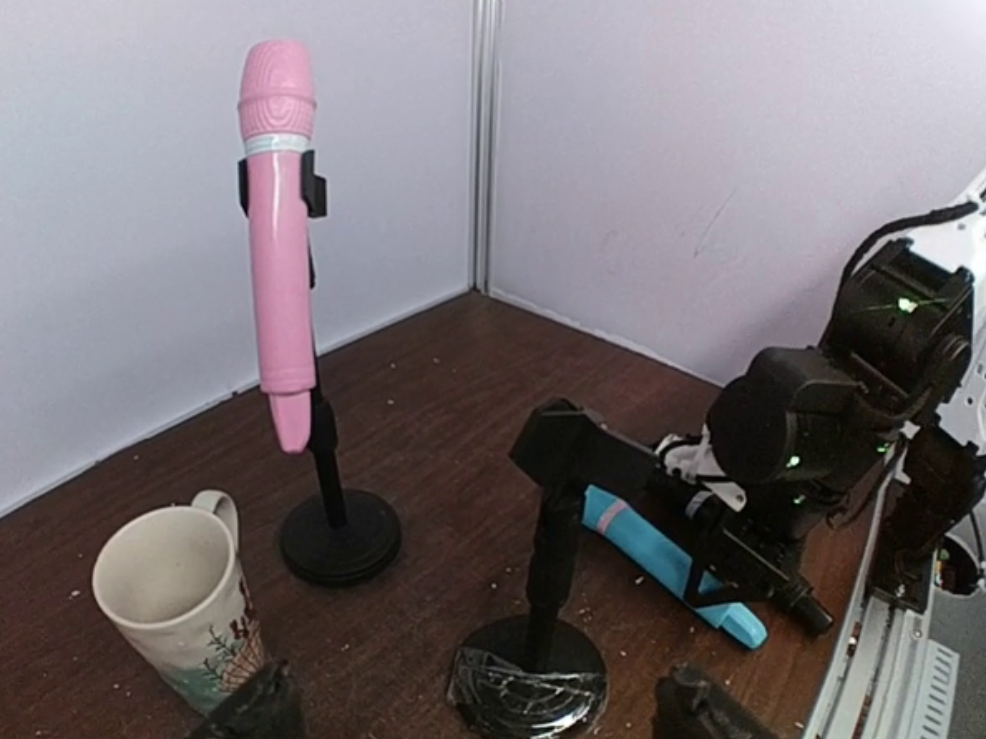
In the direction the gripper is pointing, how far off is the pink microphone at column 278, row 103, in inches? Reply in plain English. The approach-axis offset between the TCP and the pink microphone at column 278, row 103 is 9.2 inches.
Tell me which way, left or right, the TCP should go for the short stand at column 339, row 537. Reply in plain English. The side of the gripper that the short stand at column 339, row 537 is on is the left.
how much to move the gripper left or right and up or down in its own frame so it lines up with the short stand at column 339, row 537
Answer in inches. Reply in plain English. The sideways and vertical offset from the gripper's axis to the short stand at column 339, row 537 is 4.7 inches left and 8.2 inches down.
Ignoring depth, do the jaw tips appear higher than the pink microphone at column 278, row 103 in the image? No.
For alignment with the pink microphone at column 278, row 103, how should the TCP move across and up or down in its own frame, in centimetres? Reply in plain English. In the gripper frame, pointing the fingers straight at the pink microphone at column 278, row 103 calls for a shift of 10.7 centimetres left and 12.6 centimetres up.
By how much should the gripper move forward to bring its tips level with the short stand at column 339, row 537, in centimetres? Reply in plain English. The gripper's remaining advance to be level with the short stand at column 339, row 537 is 31.0 centimetres.
